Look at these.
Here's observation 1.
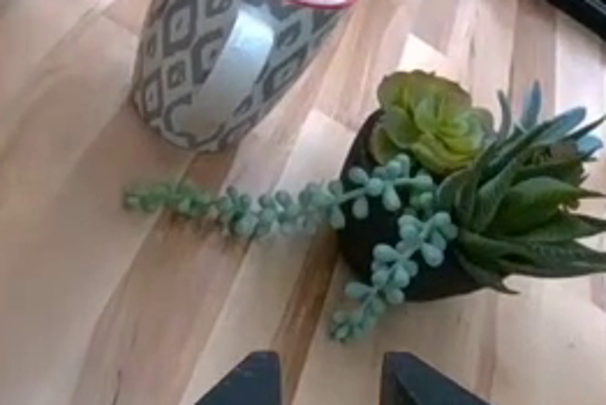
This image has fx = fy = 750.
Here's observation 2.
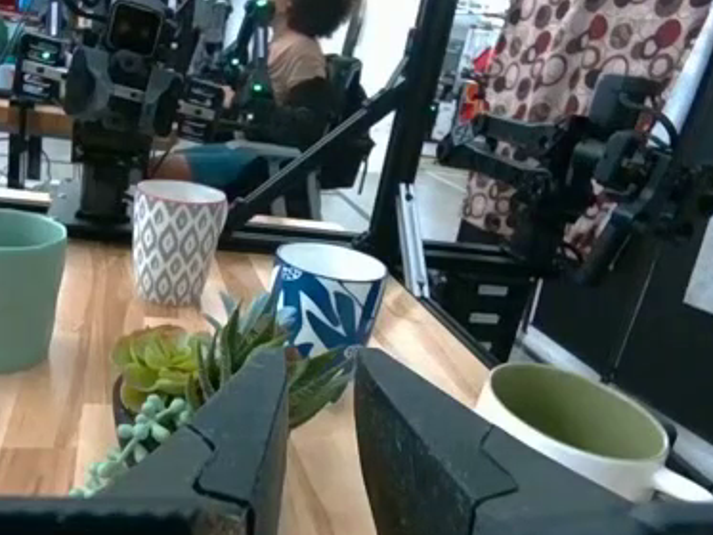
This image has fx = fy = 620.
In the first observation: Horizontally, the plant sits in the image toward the right.
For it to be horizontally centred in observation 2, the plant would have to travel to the right.
